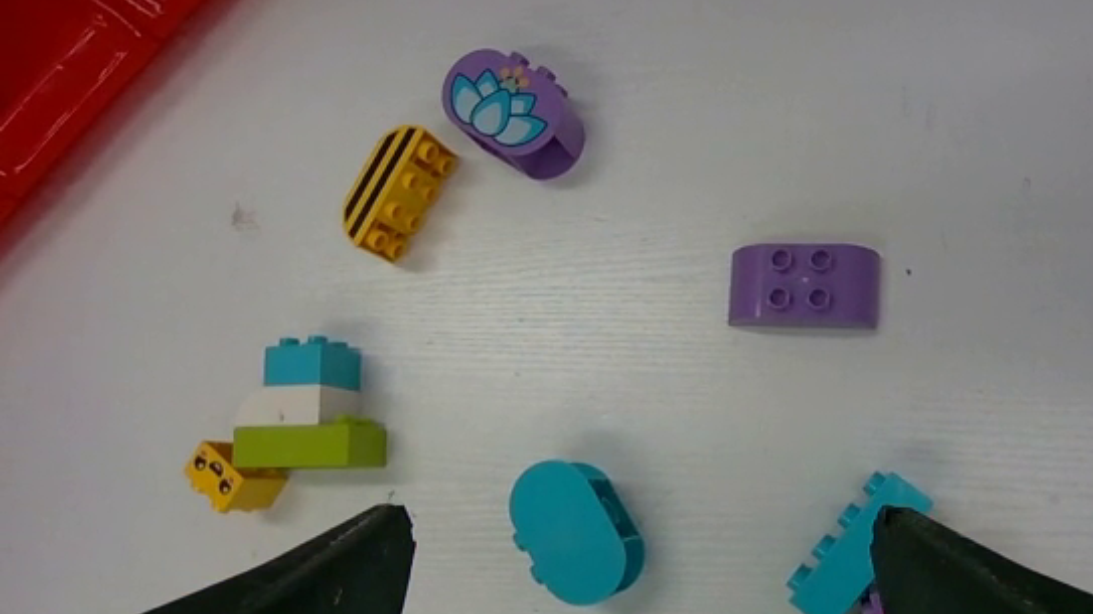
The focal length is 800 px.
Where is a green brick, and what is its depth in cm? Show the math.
Pixel: (351, 443)
Edges: (234, 443), (385, 443)
Size in pixels = 385 - 234 = 151 px
Real size ≈ 7.0 cm
Depth = focal length × real size / size in pixels = 800 × 7.0 / 151 = 37.1 cm
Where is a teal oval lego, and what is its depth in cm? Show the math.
Pixel: (578, 536)
Edges: (535, 464), (609, 596)
Size in pixels = √((609 - 535)² + (596 - 464)²) = 151 px
Real size ≈ 6.2 cm
Depth = focal length × real size / size in pixels = 800 × 6.2 / 151 = 32.8 cm
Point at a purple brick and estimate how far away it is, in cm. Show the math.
Pixel: (786, 284)
Edges: (731, 285), (878, 285)
Size in pixels = 878 - 731 = 147 px
Real size ≈ 6.0 cm
Depth = focal length × real size / size in pixels = 800 × 6.0 / 147 = 32.7 cm
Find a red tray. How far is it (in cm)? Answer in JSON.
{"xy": [91, 1], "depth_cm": 39.5}
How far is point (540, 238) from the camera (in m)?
0.376
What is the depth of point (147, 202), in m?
0.440
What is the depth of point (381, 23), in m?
0.411
